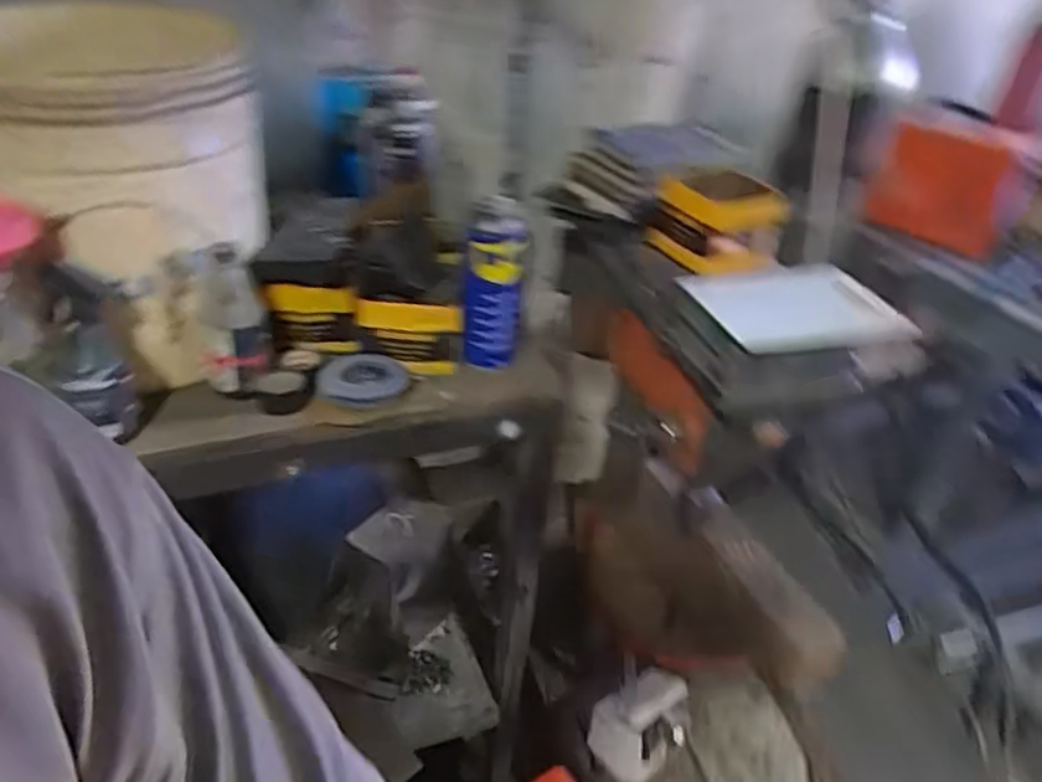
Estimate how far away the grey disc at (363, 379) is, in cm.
85.8
